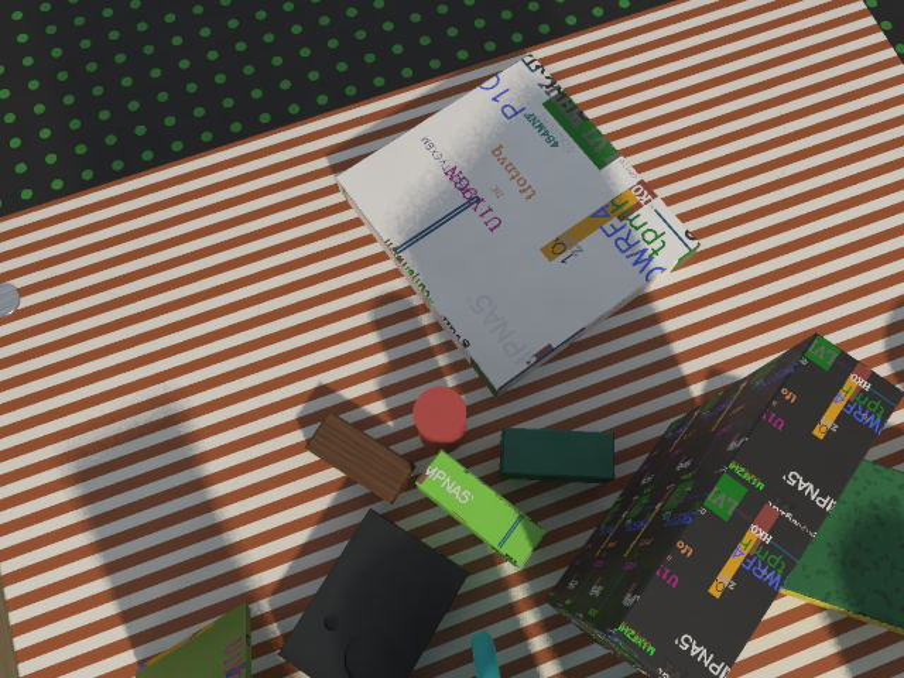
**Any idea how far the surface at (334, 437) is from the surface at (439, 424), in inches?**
2.7

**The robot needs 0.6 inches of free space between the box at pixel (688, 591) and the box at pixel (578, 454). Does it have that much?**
nope

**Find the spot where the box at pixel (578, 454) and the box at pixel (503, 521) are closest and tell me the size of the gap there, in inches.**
0.5

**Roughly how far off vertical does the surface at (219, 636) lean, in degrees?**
33

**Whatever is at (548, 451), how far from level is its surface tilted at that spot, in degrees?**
0

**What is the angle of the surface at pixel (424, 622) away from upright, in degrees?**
90

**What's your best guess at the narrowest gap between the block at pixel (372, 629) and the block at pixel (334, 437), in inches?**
0.3

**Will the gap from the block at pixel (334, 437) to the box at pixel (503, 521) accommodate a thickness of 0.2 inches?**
yep

